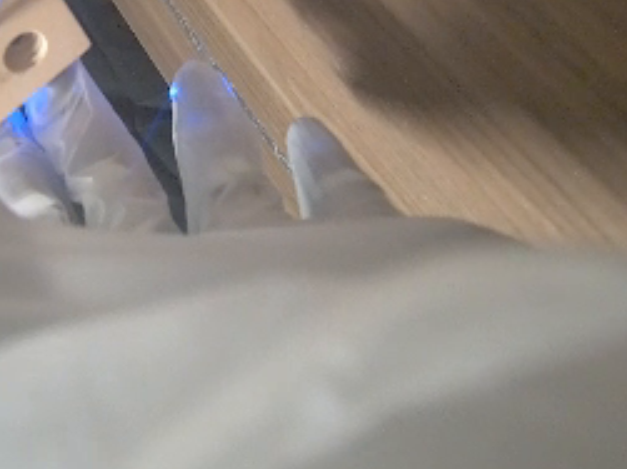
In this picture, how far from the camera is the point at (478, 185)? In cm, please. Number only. 17.9
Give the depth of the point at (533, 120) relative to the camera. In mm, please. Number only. 142
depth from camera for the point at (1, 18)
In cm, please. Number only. 11.6
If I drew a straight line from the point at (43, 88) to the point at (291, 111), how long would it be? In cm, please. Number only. 17.0
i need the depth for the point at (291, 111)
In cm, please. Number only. 28.8
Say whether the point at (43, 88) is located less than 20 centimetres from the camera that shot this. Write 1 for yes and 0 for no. 1
